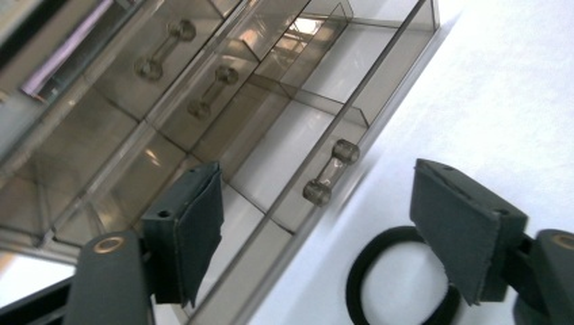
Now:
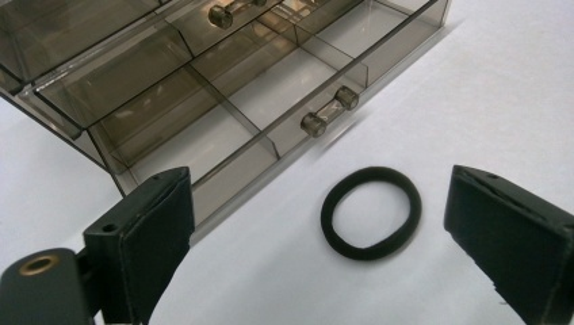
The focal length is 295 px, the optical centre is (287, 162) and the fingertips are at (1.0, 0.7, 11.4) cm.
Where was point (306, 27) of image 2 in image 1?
[291, 80]
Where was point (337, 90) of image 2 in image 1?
[333, 146]
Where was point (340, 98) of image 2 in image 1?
[338, 154]
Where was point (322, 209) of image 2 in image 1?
[347, 287]
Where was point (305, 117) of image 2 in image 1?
[306, 186]
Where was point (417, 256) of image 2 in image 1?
out of view
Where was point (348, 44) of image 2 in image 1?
[339, 83]
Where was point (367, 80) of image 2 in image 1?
[366, 120]
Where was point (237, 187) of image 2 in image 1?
[257, 278]
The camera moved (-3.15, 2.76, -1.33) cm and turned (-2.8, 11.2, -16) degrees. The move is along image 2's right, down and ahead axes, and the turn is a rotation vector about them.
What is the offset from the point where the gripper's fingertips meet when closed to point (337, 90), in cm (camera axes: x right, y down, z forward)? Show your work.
Match in image 1: (333, 146)
Lens distortion: small
Without the rotation = (333, 146) rotated by (2.8, -11.2, 16) degrees = (280, 137)
Disparity in x = 280 - 337 = -57 px
Pixels from centre = 280 - 287 = -7 px
Depth = (focal length * move right - pixels from centre * move ahead) / disparity = (295 * (-3.15) - (-7) * (-1.33)) / (-57) = (-929.25 - 9.31) / (-57) = -938.56 / (-57) = 16.5 cm
Right of the camera = (x - centre x) * depth / focal length = (337 - 287) * 16.5 / 295 = 2.8 cm
Down from the camera = (y - centre y) * depth / focal length = (90 - 162) * 16.5 / 295 = -4.0 cm
From the fingertips = (right, down, depth) - fingertips = (2.8, -4.0, 16.5) - (1.0, 0.7, 11.4) = (1.8, -4.7, 5.1) cm
Between the fingers? no
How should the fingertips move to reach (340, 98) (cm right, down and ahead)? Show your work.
Match in image 1: (338, 154)
Lens distortion: small
Without the rotation = (338, 154) rotated by (2.8, -11.2, 16) degrees = (283, 146)
Disparity in x = 283 - 340 = -57 px
Pixels from centre = 283 - 287 = -4 px
Depth = (focal length * move right - pixels from centre * move ahead) / disparity = (295 * (-3.15) - (-4) * (-1.33)) / (-57) = (-929.25 - 5.32) / (-57) = -934.57 / (-57) = 16.4 cm
Right of the camera = (x - centre x) * depth / focal length = (340 - 287) * 16.4 / 295 = 2.9 cm
Down from the camera = (y - centre y) * depth / focal length = (98 - 162) * 16.4 / 295 = -3.6 cm
From the fingertips = (right, down, depth) - fingertips = (2.9, -3.6, 16.4) - (1.0, 0.7, 11.4) = (1.9, -4.3, 5.0) cm
Between the fingers? no
